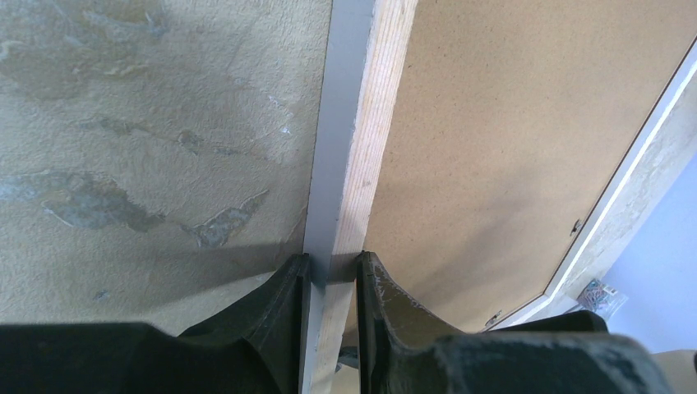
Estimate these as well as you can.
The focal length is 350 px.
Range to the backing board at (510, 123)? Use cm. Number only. 18.3
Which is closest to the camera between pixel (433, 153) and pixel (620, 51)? pixel (433, 153)
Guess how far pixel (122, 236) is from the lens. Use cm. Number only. 10.3
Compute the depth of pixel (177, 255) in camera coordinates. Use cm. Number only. 11.7
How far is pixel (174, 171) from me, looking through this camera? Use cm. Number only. 10.2
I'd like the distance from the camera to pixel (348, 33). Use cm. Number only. 10.4
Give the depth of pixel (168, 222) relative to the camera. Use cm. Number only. 10.9
